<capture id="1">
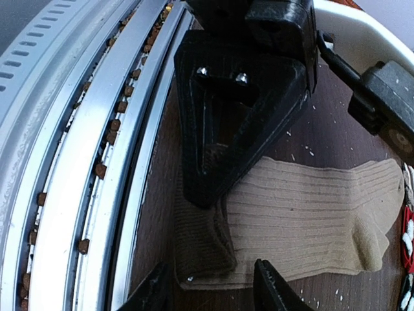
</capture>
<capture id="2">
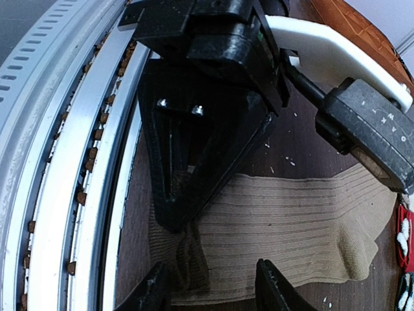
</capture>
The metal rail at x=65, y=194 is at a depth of 0.111 m.
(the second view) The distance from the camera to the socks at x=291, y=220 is 0.148 m.
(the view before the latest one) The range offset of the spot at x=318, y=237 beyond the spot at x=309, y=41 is 0.067 m.
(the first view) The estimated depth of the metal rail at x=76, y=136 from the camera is 0.112 m.
